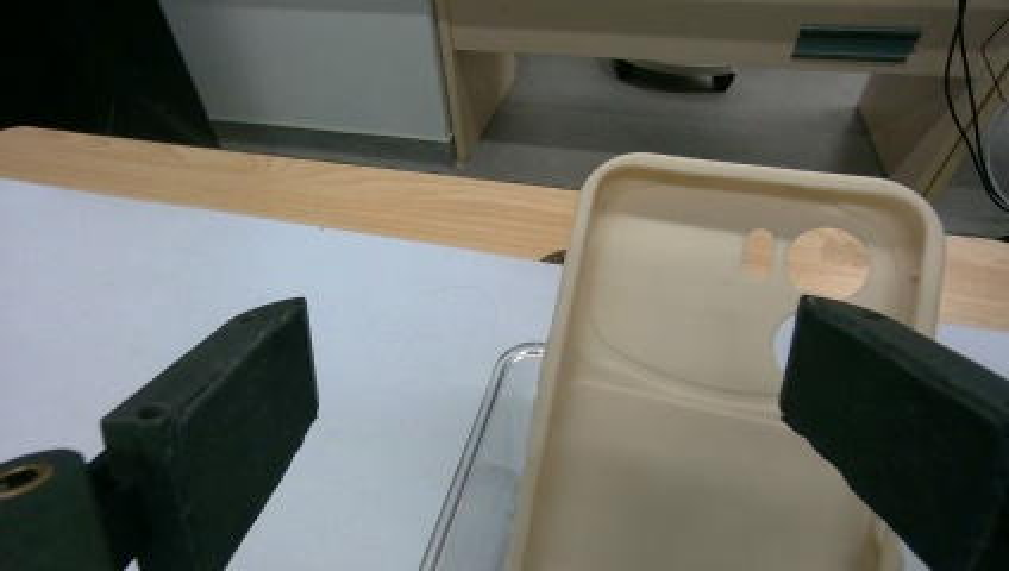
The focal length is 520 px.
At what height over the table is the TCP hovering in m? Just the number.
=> 0.099
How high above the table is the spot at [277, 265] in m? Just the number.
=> 0.000
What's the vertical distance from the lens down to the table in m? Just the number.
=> 0.183
